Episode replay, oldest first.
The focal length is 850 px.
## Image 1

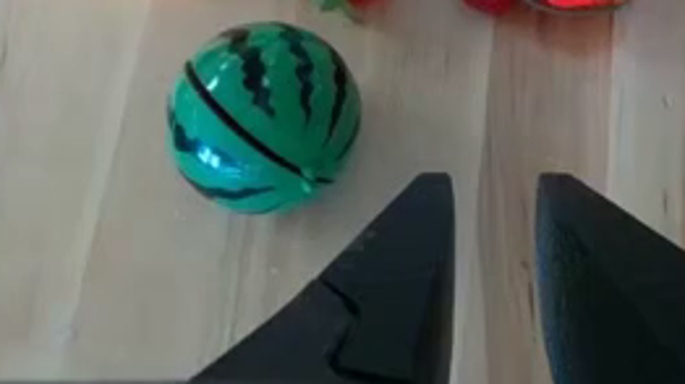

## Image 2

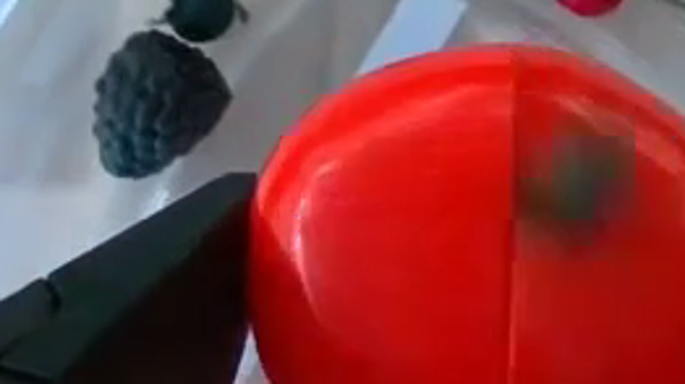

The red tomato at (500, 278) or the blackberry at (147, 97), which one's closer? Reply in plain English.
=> Should be the red tomato.
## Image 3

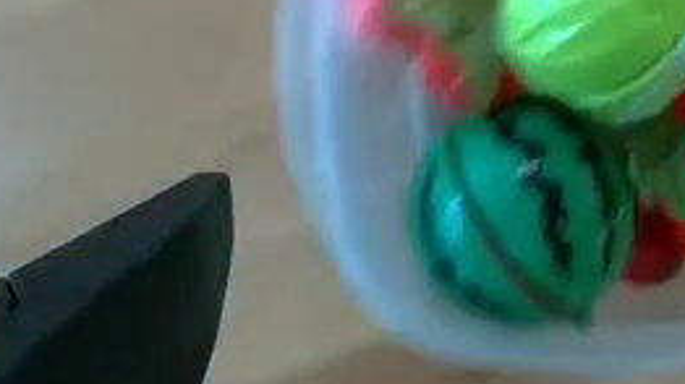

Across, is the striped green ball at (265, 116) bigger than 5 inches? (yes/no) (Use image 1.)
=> No.
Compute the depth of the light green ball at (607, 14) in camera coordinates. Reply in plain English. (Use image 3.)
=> That's 7 inches.
